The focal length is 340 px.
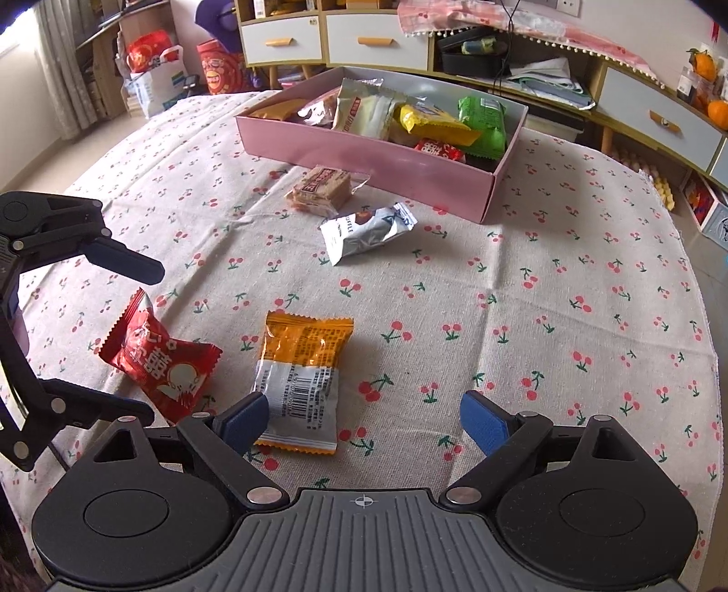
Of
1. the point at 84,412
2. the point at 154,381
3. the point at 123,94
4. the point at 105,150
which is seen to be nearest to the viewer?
the point at 84,412

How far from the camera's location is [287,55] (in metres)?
0.995

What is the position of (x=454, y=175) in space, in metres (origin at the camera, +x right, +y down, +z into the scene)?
(0.063, -0.099, 0.223)

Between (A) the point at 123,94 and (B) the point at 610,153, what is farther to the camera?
(A) the point at 123,94

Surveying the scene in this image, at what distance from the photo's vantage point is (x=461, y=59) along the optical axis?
0.794 meters

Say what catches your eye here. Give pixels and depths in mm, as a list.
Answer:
- pink box (364, 159): 252 mm
- orange-and-white packet (300, 378): 161 mm
- red packet (159, 359): 154 mm
- silver packet (364, 232): 217 mm
- biscuit pack (321, 189): 239 mm

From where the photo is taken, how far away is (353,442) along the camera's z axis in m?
0.154

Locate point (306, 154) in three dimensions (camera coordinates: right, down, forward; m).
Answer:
(-0.053, -0.142, 0.278)

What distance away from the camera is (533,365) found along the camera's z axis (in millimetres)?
174

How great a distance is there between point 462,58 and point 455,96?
2.343 ft

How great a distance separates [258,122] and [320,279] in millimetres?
181

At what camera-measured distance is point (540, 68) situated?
0.739 metres

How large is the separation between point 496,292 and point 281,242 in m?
0.151

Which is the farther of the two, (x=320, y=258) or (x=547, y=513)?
(x=320, y=258)

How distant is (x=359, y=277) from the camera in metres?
0.214

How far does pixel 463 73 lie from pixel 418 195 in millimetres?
920

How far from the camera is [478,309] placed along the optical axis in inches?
7.74

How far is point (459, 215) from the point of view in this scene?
248 mm
